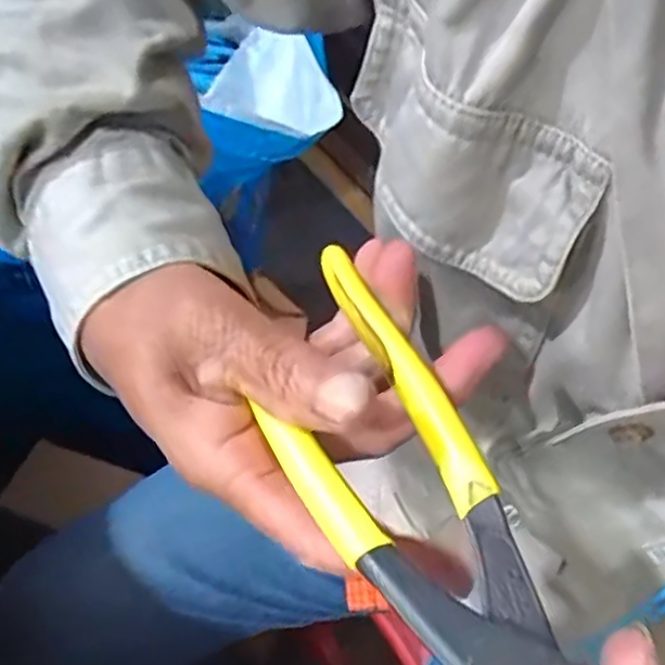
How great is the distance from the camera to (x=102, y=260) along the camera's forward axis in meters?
0.22

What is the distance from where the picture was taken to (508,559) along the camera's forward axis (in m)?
0.17

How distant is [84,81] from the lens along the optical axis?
0.24 m

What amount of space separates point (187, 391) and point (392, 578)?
7.9cm

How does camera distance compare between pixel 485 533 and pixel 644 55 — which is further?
pixel 485 533

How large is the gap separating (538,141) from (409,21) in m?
0.06

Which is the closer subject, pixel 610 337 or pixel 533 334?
pixel 610 337

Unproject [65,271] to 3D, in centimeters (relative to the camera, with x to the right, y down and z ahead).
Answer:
(-8.2, -1.8, 22.5)

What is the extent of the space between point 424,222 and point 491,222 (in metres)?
0.02

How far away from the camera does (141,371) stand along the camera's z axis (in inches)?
7.92

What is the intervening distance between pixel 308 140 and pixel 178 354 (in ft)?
1.11

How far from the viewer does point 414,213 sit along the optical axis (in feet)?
0.75

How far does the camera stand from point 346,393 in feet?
0.58

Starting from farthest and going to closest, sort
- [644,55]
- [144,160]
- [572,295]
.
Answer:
[144,160], [572,295], [644,55]

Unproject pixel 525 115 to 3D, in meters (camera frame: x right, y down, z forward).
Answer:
(0.055, -0.061, 0.204)

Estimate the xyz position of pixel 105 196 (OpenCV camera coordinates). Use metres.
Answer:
(-0.071, -0.042, 0.231)

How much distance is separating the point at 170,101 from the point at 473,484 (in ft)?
0.57

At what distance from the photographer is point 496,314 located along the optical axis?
0.25m

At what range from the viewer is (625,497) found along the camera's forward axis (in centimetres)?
24.6

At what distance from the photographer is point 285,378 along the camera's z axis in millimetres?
186

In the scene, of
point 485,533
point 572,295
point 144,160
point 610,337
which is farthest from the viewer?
point 144,160

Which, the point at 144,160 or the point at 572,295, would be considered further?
the point at 144,160

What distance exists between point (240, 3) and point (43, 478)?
1.938ft
